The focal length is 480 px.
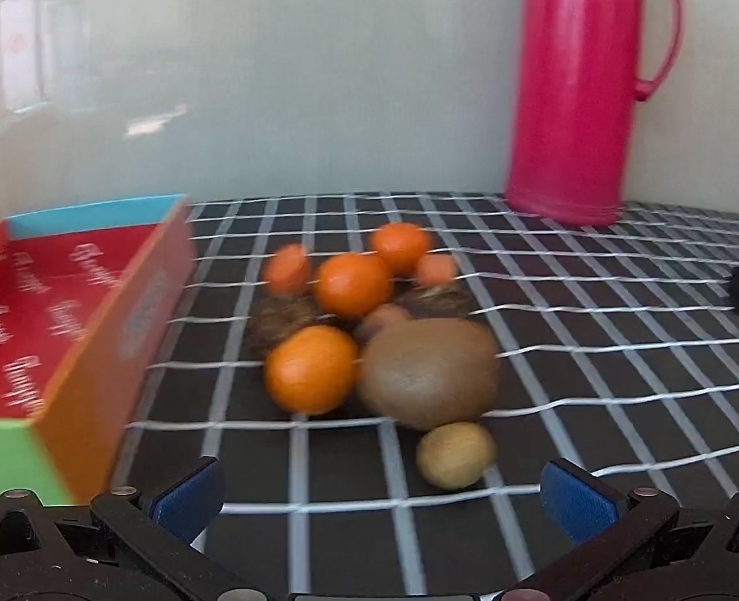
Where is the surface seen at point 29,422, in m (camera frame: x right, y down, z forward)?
(-0.108, 0.035, 0.122)

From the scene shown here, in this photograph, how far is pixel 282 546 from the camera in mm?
155

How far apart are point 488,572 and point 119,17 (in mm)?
595

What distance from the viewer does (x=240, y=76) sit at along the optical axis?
18.78 inches

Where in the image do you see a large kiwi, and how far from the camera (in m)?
(428, 372), 0.188 m

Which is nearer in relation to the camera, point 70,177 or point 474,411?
point 474,411

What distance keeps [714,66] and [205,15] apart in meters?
0.655

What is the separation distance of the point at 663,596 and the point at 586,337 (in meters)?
0.247

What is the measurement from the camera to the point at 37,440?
0.124 metres

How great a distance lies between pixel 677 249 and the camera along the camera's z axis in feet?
1.387

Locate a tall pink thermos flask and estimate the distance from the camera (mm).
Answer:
(586, 60), 392 mm

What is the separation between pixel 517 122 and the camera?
1.553 feet

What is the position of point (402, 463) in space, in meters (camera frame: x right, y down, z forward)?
(0.013, 0.067, 0.192)

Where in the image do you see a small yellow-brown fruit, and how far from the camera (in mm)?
(456,454), 175 mm

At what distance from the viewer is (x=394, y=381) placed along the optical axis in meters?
0.193

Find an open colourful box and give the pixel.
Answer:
(17, 344)

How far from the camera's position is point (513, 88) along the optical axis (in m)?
0.509

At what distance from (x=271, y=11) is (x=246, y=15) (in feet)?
0.092

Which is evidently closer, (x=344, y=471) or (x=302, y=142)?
(x=344, y=471)

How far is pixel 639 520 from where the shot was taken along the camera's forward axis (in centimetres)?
7.4

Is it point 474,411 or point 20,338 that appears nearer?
point 474,411
